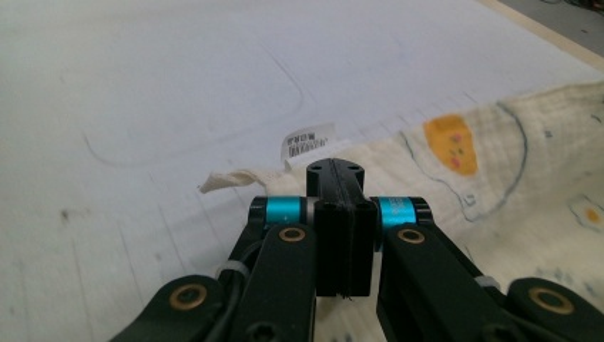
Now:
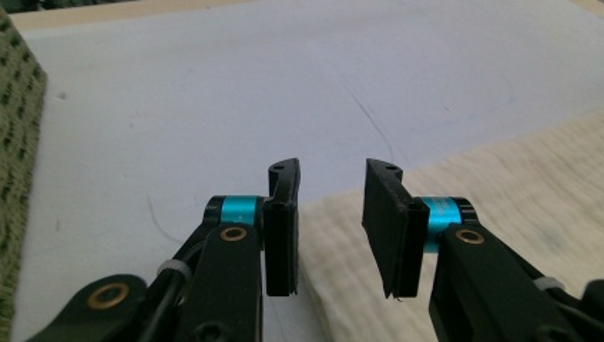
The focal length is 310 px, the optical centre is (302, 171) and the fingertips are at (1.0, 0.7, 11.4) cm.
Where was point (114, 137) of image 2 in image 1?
[46, 90]
